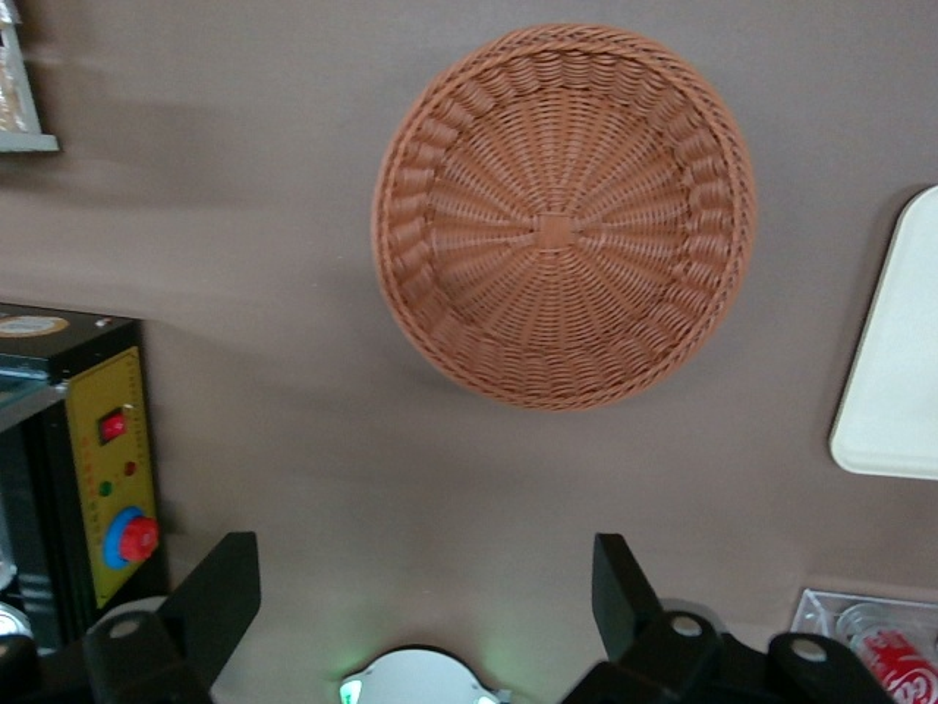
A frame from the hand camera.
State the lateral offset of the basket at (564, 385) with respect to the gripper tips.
Right: 9.4cm.

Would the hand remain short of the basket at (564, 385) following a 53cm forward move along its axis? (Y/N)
N.

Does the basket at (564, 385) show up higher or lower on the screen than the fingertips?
Higher.

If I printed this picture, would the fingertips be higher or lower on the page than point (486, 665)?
Higher.

